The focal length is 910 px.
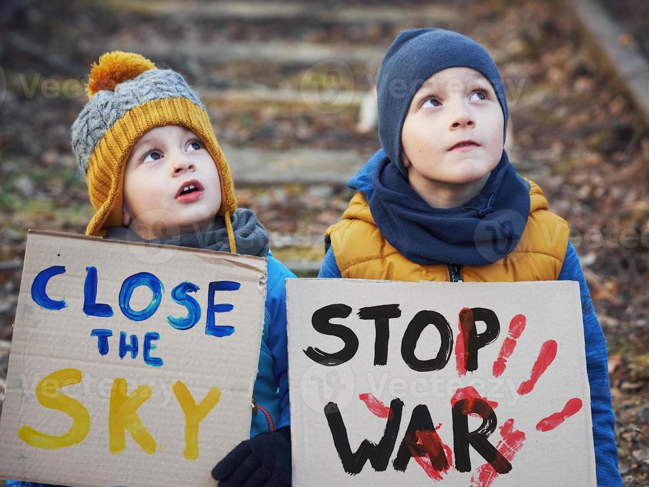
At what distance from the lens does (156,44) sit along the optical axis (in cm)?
637

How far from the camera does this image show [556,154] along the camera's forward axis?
5.11 m

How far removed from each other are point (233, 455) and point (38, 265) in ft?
2.35

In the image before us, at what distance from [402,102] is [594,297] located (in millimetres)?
1829

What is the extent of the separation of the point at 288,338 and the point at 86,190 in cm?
293

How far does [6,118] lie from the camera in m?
5.45

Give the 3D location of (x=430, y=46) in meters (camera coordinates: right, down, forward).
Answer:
(0.29, -0.54, 2.47)

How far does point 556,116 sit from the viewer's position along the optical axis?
5558mm

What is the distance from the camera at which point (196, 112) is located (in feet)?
8.43

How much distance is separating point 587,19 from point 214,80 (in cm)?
250

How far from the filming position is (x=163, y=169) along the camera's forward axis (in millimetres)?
2497

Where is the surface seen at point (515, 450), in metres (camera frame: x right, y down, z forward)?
(0.49, 0.53, 2.28)

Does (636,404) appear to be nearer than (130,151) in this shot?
No

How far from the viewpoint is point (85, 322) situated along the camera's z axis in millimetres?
2387

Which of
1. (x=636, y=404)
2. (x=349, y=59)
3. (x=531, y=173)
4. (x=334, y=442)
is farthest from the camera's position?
(x=349, y=59)

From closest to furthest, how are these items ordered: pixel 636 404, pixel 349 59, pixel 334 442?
pixel 334 442 < pixel 636 404 < pixel 349 59

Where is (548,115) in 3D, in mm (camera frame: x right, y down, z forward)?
(1394, -796, 5587)

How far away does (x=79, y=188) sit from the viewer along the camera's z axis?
4.89 meters

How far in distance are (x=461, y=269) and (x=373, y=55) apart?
4075 millimetres

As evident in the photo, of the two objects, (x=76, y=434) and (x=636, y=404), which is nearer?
(x=76, y=434)

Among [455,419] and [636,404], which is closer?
[455,419]

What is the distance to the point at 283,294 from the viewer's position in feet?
8.50

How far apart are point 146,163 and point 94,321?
17.7 inches
